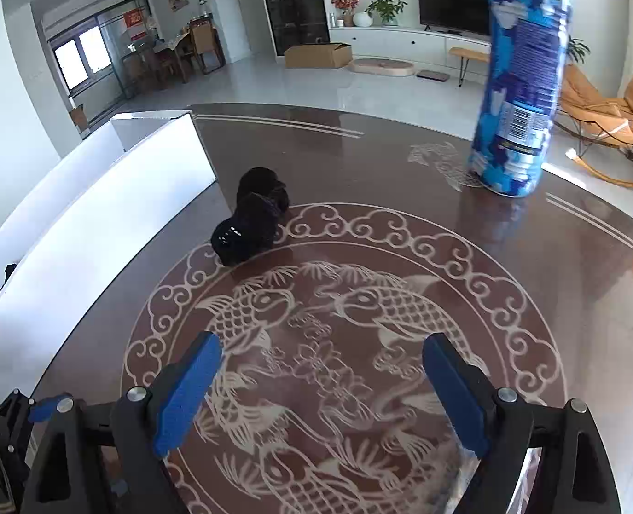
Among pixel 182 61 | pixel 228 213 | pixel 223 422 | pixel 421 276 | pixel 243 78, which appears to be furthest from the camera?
pixel 182 61

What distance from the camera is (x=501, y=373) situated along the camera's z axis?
15.3 centimetres

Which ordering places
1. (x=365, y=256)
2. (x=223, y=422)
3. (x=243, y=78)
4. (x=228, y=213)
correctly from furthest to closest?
1. (x=243, y=78)
2. (x=228, y=213)
3. (x=365, y=256)
4. (x=223, y=422)

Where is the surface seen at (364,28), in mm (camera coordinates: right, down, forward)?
(457, -2198, 2034)

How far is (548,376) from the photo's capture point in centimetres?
14.0

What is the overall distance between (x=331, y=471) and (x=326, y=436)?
0.97 inches

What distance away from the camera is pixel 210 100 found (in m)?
2.338

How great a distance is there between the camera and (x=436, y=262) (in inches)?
8.61

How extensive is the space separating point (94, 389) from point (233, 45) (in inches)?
186.79

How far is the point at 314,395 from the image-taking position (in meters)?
0.169

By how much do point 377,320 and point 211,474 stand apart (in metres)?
0.162

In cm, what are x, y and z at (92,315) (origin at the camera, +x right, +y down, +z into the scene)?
(-24.7, 6.4, 23.5)

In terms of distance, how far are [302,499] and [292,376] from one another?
8.6 centimetres

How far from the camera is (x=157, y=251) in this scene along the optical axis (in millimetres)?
277

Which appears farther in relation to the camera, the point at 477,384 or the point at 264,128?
the point at 264,128

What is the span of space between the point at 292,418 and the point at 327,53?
9.340 ft

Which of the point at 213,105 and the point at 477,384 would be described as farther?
the point at 213,105

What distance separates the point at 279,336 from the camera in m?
0.200

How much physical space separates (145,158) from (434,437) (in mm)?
350

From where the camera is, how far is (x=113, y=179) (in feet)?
0.736

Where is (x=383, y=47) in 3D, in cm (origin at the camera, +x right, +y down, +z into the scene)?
(63.3, -199.5, 210.1)

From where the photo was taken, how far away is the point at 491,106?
20.2 centimetres

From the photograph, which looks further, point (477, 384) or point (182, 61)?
point (182, 61)
